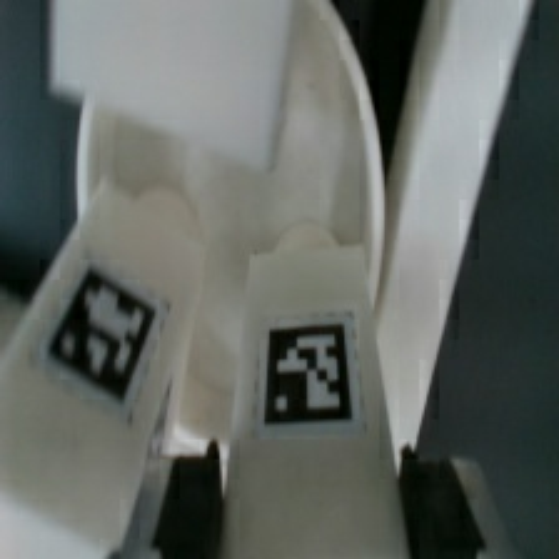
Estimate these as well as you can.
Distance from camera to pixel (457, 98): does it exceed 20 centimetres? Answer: No
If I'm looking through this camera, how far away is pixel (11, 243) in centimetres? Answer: 17
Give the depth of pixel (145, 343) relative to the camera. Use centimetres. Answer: 11
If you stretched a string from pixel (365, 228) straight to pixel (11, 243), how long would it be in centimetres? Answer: 15
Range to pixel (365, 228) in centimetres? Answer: 13
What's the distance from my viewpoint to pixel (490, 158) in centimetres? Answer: 15
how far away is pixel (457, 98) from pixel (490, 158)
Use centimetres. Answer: 4
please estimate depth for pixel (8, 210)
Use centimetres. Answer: 17
